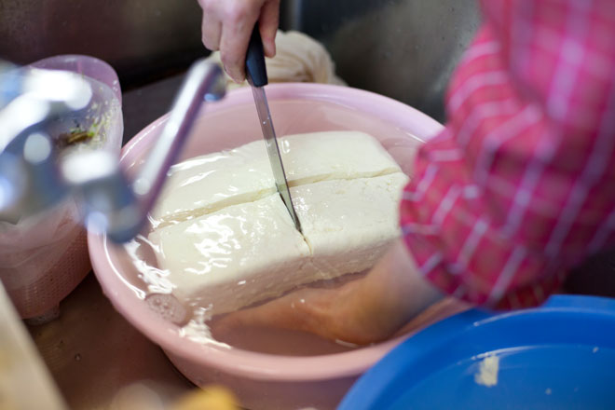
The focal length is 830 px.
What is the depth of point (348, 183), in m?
0.933
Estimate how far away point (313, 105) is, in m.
1.031
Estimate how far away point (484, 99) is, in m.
0.592
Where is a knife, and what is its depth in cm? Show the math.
Pixel: (265, 117)
Opposite edges: (257, 22), (300, 231)
Size in the image = sqrt((300 - 257)**2 + (231 - 22)**2) = 213 px
True size ~ 22.4 cm
Distance = focal length * true size / size in the image = 830 * 22.4 / 213 = 87.3 cm
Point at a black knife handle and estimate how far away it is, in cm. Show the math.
Pixel: (255, 60)
Opposite edges: (256, 21), (257, 86)
Size in the image = sqrt((257 - 256)**2 + (86 - 21)**2) = 65 px
True size ~ 6.6 cm
Distance = focal length * true size / size in the image = 830 * 6.6 / 65 = 84.3 cm
